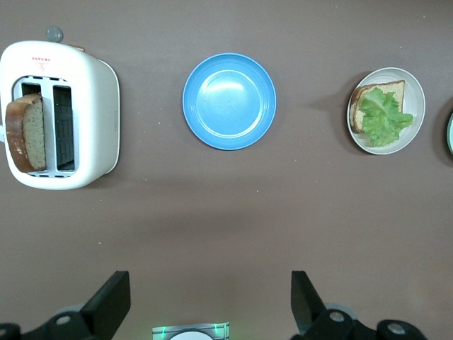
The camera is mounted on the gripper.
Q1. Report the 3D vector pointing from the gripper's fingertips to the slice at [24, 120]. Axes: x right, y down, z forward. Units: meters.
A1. (-0.259, -0.132, 0.193)

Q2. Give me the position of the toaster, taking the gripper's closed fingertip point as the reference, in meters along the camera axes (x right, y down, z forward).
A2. (-0.215, -0.193, 0.242)

